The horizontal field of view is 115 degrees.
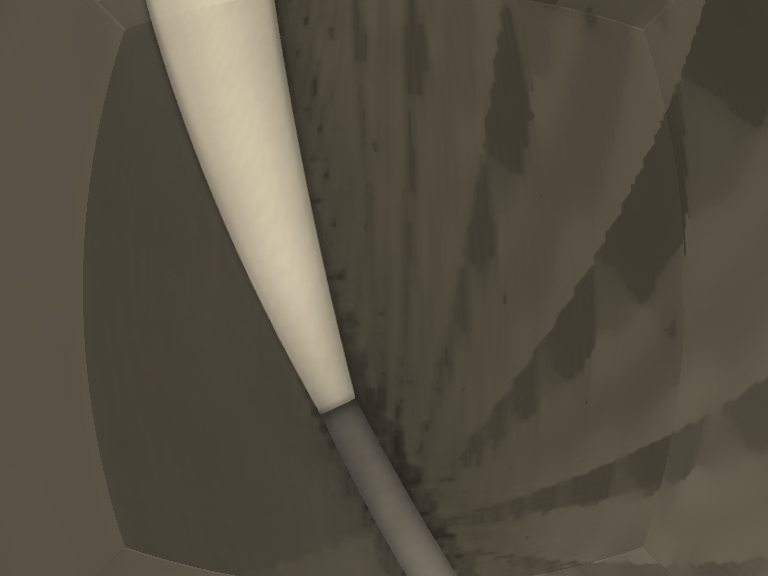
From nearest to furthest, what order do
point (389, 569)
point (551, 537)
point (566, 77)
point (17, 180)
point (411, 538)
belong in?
1. point (17, 180)
2. point (566, 77)
3. point (551, 537)
4. point (389, 569)
5. point (411, 538)

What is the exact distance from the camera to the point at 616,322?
0.234ft

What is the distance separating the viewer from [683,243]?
50mm

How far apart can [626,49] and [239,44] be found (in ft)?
0.806

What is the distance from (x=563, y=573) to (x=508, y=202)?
178mm

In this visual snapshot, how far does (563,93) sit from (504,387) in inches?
4.09

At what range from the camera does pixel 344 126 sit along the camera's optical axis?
17.7 cm

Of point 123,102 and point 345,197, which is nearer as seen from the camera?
point 123,102

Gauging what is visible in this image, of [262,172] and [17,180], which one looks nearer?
[17,180]

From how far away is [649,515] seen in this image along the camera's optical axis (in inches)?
2.92

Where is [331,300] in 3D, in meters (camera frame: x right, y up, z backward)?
(-0.066, -0.016, -0.477)

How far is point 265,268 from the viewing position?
0.379 m

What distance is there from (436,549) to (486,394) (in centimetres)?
62.4

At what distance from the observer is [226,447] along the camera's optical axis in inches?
2.40

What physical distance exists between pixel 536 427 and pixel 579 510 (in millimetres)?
37

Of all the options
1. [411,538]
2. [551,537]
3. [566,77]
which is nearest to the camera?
[566,77]

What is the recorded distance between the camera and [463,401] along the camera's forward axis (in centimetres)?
18.0

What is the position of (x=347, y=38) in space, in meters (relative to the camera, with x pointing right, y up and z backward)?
(-0.015, 0.100, -0.131)

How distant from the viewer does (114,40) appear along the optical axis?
0.229 feet

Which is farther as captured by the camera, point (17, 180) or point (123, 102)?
point (123, 102)

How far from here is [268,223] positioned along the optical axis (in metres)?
0.339

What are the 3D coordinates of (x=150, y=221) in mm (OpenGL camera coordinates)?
(-50, 14, -71)

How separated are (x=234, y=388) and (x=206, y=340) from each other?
0.016 metres
